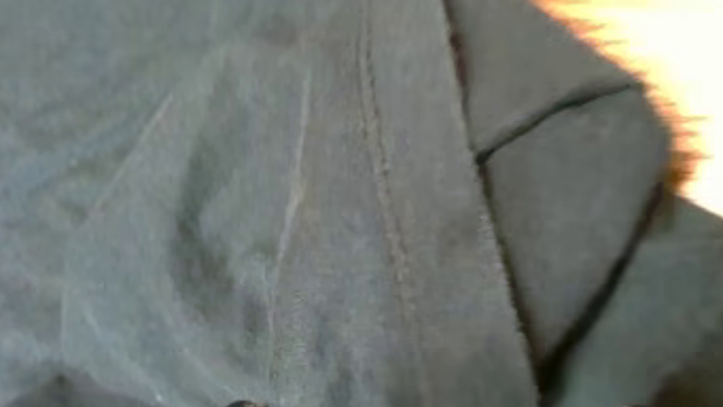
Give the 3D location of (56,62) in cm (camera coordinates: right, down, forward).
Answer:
(-10.8, -5.0, 25.5)

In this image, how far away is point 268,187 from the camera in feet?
0.532

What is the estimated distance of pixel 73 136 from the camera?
245mm

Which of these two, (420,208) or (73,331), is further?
(73,331)

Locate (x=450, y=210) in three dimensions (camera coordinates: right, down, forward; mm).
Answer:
(17, 1, 131)

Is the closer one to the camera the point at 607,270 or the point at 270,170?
the point at 607,270

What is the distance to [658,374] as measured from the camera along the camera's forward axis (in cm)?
11.4

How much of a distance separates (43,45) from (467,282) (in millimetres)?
204

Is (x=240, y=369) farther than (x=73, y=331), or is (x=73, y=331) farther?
(x=73, y=331)

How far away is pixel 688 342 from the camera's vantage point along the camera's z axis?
112 mm

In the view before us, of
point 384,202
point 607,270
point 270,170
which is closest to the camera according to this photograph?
point 607,270

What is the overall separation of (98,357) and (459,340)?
12.2 cm

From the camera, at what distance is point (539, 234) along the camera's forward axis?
0.124 m

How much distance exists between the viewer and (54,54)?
0.257 meters

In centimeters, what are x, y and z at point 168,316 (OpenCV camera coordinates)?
(-4.7, 2.8, 17.6)

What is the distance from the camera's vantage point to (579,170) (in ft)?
0.403

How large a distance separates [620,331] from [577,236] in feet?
0.060

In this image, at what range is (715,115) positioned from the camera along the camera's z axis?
0.123 meters

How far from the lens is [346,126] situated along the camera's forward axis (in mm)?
148

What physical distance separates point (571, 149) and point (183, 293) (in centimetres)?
10.0

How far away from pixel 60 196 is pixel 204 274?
101 millimetres

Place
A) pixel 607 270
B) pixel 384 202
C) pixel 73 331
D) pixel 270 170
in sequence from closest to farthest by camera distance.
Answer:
1. pixel 607 270
2. pixel 384 202
3. pixel 270 170
4. pixel 73 331
